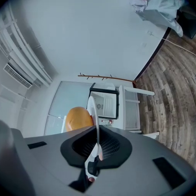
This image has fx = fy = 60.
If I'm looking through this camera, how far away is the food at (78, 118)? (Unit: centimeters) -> It's 11.4 cm away.
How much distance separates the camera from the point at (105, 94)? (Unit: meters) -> 0.963 m.
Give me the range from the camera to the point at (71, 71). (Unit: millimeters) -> It's about 1493 mm away.
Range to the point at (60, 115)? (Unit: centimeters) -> Approximately 122.3 cm.
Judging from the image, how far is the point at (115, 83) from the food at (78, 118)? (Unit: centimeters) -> They're about 162.9 cm apart.
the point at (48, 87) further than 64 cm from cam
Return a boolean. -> True
